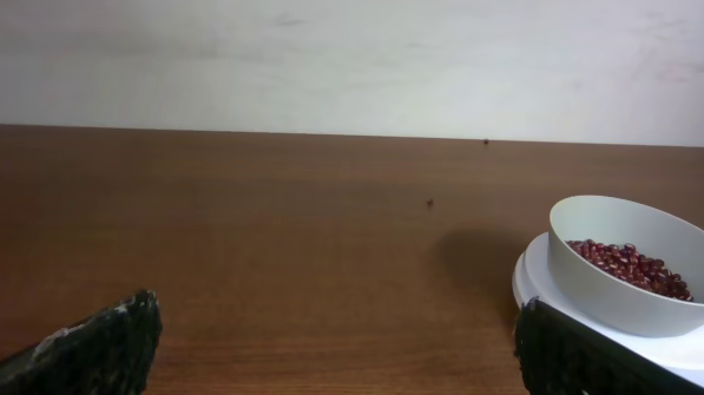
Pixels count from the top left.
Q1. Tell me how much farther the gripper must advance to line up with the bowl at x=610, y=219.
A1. Around 20.7 centimetres

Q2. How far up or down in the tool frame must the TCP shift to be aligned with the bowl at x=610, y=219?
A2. 9.9 centimetres down

